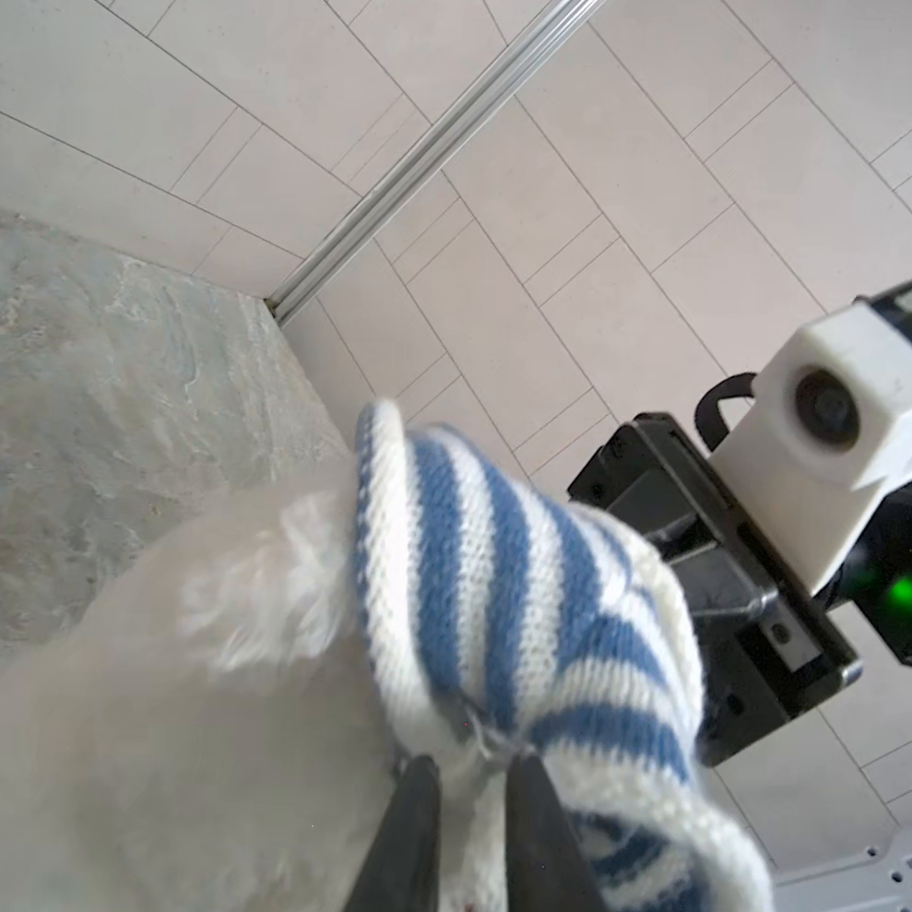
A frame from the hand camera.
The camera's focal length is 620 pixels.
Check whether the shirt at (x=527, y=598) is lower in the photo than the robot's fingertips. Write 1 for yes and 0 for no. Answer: 0
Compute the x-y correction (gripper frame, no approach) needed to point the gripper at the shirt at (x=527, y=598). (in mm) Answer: right by 10 millimetres; up by 22 millimetres
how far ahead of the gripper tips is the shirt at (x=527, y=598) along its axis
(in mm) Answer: 14 millimetres
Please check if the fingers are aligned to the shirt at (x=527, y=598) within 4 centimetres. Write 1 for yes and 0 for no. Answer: 1
